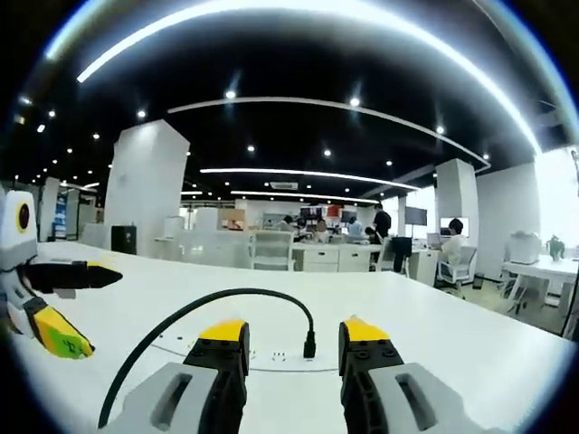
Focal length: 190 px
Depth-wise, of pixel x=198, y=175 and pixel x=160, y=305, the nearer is pixel x=160, y=305.
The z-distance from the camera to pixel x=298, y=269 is 225 centimetres.
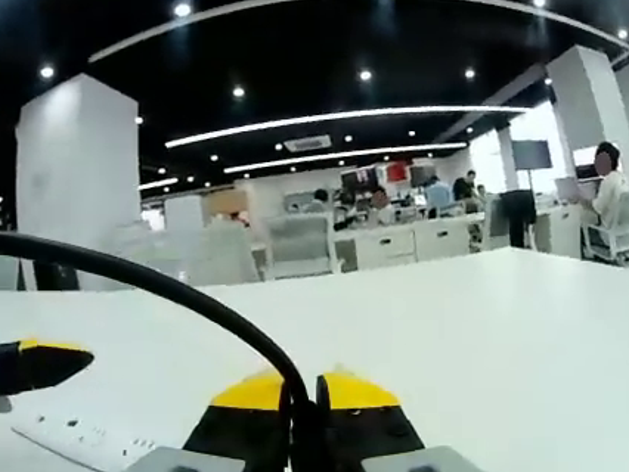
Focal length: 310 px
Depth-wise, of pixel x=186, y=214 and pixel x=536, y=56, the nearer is pixel x=186, y=214.
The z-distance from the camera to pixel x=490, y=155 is 514 centimetres.
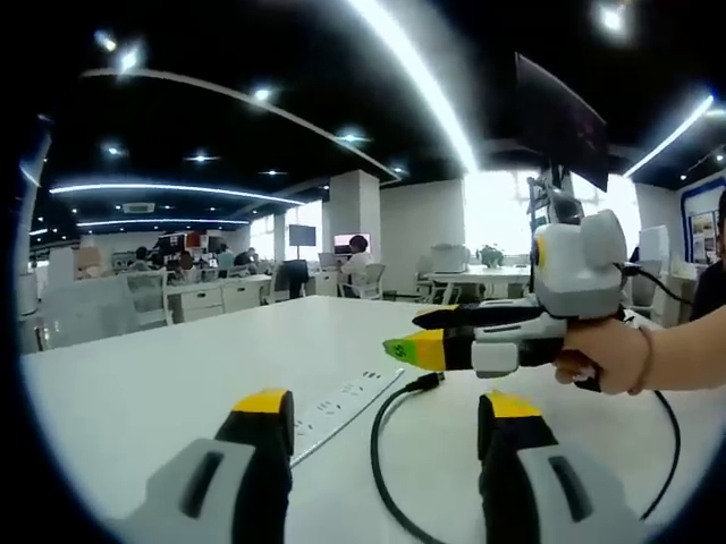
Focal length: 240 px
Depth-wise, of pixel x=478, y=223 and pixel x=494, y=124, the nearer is pixel x=494, y=124.
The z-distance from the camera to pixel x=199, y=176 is 346 centimetres.
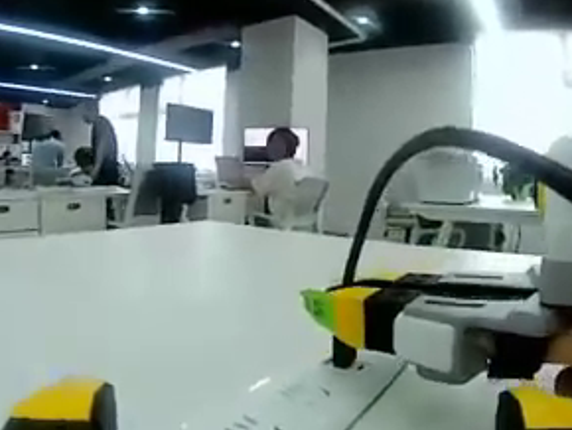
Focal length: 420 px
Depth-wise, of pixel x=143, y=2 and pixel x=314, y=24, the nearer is pixel x=143, y=2.
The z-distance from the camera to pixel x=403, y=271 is 50 centimetres.
